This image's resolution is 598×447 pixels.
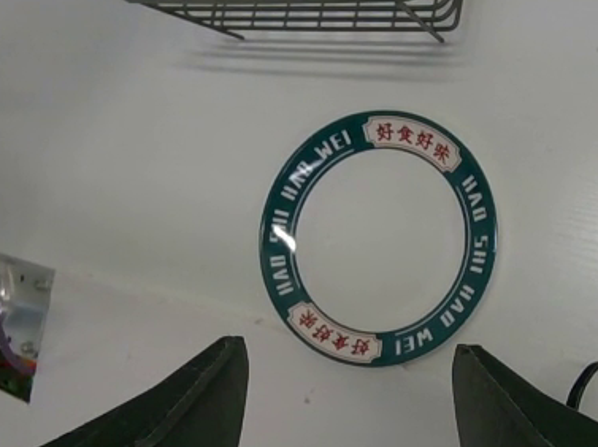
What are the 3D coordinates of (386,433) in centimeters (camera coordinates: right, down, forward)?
(6.0, 14.5, 41.9)

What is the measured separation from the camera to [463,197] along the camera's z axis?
41.2cm

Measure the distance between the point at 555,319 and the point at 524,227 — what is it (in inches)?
2.45

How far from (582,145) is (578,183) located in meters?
0.03

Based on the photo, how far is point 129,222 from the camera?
22.41 inches

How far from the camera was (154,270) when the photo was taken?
547 mm

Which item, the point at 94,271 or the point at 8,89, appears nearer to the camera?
the point at 94,271

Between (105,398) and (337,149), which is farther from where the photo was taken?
(105,398)

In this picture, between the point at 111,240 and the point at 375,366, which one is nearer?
the point at 375,366

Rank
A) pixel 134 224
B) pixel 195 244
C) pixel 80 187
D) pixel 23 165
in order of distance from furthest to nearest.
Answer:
1. pixel 23 165
2. pixel 80 187
3. pixel 134 224
4. pixel 195 244

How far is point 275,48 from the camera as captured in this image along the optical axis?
0.52m

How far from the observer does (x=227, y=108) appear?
53.0cm

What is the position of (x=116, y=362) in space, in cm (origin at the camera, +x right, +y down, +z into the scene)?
(-15.8, 12.1, 55.2)

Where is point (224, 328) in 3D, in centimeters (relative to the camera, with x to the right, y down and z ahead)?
(-5.8, 8.4, 49.8)

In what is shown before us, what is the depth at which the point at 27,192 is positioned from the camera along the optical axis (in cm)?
64.2

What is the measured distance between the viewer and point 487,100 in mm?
418

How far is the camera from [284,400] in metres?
0.46

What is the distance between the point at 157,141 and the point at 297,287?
0.642ft

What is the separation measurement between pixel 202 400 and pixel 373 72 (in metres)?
0.39

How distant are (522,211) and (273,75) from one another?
0.23m

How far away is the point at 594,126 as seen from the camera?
15.00 inches

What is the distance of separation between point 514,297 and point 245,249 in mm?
214

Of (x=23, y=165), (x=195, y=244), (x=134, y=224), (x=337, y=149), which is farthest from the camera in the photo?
(x=23, y=165)
